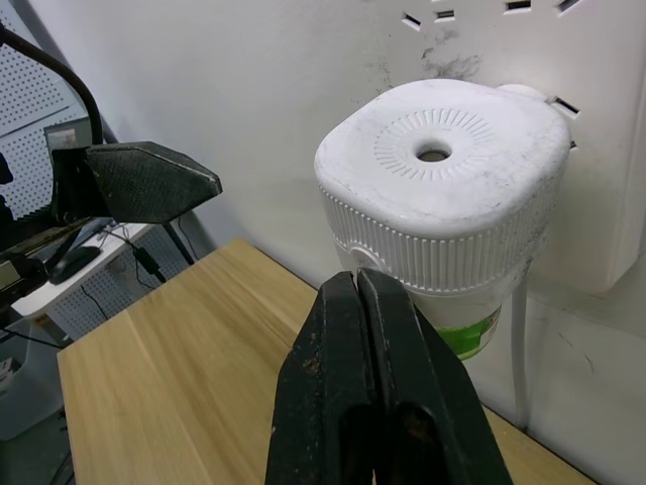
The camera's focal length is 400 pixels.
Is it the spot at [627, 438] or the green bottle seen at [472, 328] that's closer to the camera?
the green bottle seen at [472, 328]

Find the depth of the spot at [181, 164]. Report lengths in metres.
about 0.127 m

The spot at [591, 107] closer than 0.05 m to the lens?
no

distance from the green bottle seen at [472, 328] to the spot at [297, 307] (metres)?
about 0.340 m

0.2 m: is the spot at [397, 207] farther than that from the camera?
no

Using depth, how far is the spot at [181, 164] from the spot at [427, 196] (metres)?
about 0.082 m

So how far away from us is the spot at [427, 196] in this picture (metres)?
about 0.085 m

